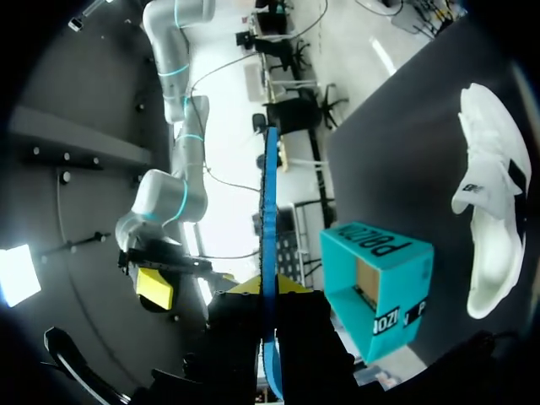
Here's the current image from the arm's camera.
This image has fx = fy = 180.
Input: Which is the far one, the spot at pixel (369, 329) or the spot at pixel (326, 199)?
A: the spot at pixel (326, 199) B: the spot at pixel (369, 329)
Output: A
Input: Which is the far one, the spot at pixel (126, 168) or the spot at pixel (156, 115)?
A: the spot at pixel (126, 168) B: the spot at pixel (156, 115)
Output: B
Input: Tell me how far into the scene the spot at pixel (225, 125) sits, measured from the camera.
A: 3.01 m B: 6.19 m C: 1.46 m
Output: A
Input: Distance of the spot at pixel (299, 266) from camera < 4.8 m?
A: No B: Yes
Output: B
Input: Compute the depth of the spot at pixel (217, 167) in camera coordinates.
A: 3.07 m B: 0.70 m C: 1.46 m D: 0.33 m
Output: A
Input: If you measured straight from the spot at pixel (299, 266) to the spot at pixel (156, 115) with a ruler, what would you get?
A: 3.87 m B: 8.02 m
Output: A
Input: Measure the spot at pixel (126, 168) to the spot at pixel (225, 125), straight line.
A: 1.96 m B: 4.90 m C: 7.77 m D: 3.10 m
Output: A
